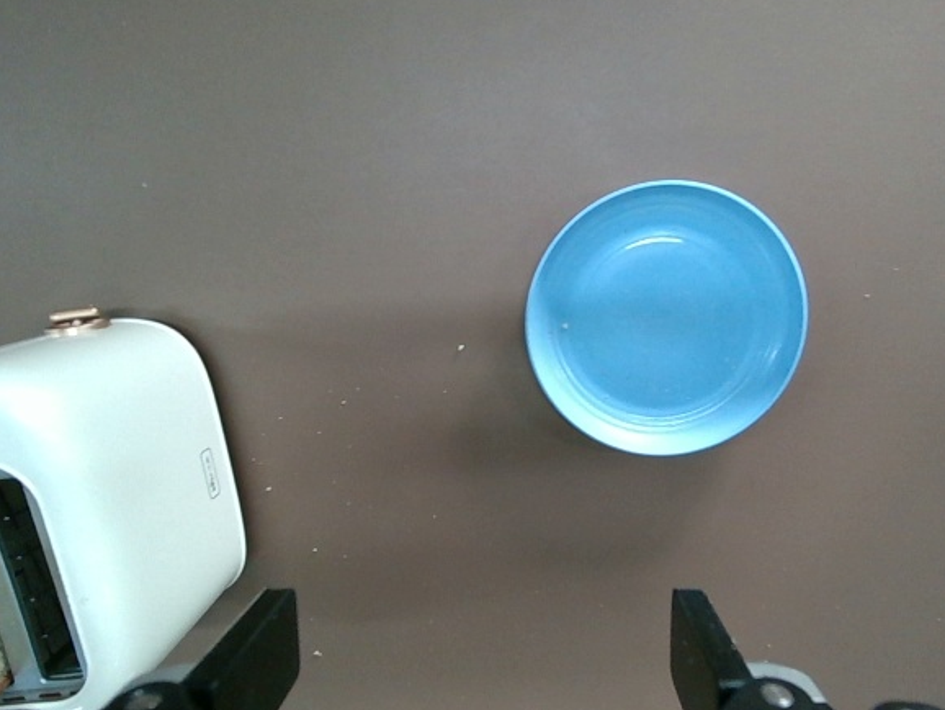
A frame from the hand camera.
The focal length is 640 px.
offset from gripper axis to the blue plate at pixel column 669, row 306 (mm; positive means right and up) ... +114, +76
measured fingertip distance to the toaster (mm) ... 308
camera range to the blue plate (mm) ... 465
